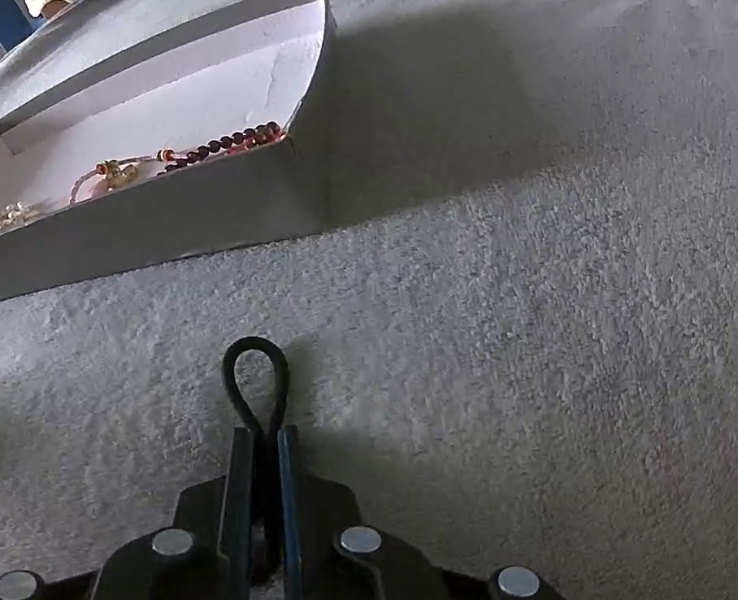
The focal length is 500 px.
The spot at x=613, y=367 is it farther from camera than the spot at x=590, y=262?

Nope.

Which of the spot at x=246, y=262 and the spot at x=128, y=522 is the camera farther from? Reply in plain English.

I'd go with the spot at x=246, y=262.

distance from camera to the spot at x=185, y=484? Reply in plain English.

Roughly 11.2 centimeters from the viewpoint.

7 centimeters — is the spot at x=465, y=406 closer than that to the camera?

Nope.

